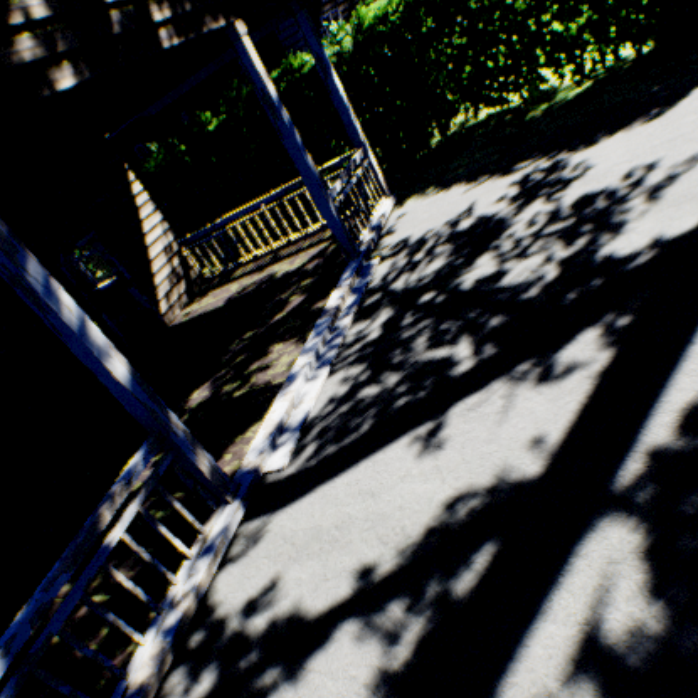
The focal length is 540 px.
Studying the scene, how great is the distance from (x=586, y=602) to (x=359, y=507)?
6.45 feet

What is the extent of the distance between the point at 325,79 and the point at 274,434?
6961 mm

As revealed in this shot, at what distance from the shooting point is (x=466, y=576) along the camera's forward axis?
3.33 m

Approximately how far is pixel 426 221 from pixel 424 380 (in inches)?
180

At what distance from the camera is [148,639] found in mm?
3897

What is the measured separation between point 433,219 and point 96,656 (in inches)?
304

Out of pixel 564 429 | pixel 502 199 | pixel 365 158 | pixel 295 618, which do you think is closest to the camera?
pixel 295 618

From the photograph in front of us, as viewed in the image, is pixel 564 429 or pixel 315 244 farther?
pixel 315 244

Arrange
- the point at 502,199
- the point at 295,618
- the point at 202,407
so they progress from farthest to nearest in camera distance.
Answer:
the point at 502,199, the point at 202,407, the point at 295,618

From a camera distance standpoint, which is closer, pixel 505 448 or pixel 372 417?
pixel 505 448

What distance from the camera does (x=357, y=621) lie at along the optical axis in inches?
135

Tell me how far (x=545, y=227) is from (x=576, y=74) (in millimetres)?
4958

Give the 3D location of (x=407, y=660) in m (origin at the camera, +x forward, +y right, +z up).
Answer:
(3.03, 0.36, -1.89)

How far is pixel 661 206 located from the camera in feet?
19.6

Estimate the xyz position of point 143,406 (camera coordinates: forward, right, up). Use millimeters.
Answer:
(4448, -1707, -496)

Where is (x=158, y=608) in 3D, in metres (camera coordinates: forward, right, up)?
(4.06, -1.52, -2.08)

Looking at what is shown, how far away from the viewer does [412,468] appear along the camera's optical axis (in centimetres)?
443

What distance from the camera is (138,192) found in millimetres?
12175

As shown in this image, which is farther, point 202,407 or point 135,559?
point 202,407

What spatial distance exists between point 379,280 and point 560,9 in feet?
19.4

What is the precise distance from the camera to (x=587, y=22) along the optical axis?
10004 mm

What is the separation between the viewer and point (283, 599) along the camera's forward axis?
12.8 ft

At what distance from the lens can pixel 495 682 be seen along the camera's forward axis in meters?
2.70
